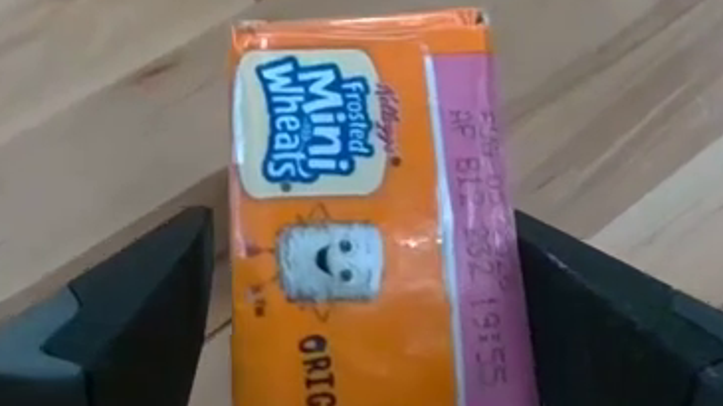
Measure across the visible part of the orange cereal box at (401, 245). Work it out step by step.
Real size: about 3.9 cm
Edges: (232, 250), (513, 243)
Size in the image = sqrt((513 - 232)^2 + (250 - 243)^2) = 281 px
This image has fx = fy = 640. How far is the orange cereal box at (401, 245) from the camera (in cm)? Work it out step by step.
Distance from the camera = focal length * real size / size in the image = 640 * 3.9 / 281 = 8.9 cm
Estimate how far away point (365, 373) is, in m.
0.085
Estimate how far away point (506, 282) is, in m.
0.088
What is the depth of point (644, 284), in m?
0.076
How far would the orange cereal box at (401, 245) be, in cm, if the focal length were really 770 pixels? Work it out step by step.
Distance from the camera = focal length * real size / size in the image = 770 * 3.9 / 281 = 10.7 cm
